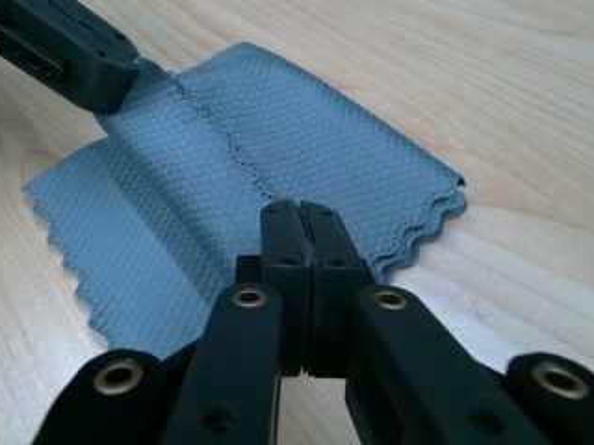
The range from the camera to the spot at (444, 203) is 13.4 centimeters.
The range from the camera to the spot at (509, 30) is 20.6 centimeters.
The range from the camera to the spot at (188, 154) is 12.0 centimeters.
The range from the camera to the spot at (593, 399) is 5.5 centimeters.
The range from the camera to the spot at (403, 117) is 17.5 centimeters.
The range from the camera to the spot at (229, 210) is 11.0 centimeters.
